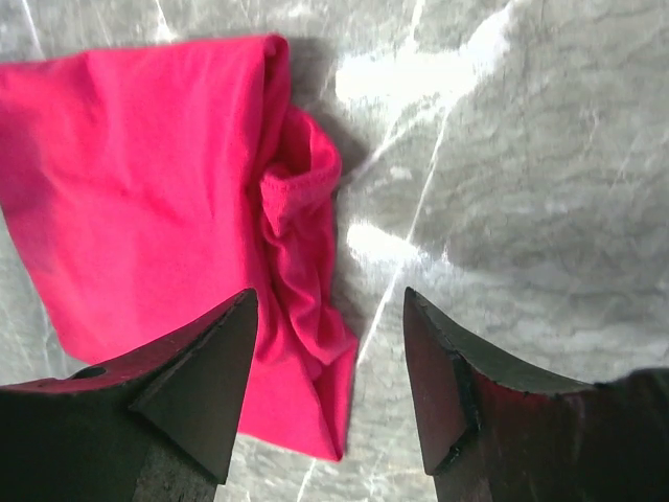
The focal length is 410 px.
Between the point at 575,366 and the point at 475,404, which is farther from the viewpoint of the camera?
the point at 575,366

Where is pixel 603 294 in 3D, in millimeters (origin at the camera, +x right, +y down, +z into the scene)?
(93, 16, 145)

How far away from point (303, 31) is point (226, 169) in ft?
0.212

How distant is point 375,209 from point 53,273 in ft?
0.734

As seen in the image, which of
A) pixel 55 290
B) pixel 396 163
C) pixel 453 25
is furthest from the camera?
pixel 55 290

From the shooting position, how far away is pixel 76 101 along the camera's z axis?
8.49 inches

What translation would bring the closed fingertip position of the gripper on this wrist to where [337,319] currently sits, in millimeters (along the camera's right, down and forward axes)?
(3, 14, 41)

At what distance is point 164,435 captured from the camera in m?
0.074

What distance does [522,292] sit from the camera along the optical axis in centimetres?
15.8

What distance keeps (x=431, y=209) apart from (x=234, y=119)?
0.083m

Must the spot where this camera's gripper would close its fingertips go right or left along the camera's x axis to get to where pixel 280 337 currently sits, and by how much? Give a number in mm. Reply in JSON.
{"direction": "left", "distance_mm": 22}

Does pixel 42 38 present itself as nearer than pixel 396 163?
No

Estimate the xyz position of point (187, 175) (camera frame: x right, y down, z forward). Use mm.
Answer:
(-70, -33, 186)

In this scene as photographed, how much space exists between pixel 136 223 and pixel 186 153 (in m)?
0.052

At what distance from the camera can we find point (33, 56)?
0.254 m

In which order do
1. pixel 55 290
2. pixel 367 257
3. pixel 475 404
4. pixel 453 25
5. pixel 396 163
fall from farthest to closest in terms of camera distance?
pixel 55 290, pixel 367 257, pixel 396 163, pixel 453 25, pixel 475 404

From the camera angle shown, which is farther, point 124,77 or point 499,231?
point 124,77

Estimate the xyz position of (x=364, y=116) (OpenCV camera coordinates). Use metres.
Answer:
(0.009, -0.053, 0.165)

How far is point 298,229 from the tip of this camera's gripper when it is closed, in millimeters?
40

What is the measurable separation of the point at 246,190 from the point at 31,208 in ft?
0.600

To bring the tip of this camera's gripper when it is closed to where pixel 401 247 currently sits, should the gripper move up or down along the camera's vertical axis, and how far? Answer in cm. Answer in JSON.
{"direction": "up", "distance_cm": 1.9}

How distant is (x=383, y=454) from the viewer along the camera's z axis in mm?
222

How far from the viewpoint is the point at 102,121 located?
21.3cm

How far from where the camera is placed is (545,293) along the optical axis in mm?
154

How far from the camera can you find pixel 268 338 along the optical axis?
0.586 feet

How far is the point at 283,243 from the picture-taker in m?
0.167

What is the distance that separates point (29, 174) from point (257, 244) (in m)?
0.179
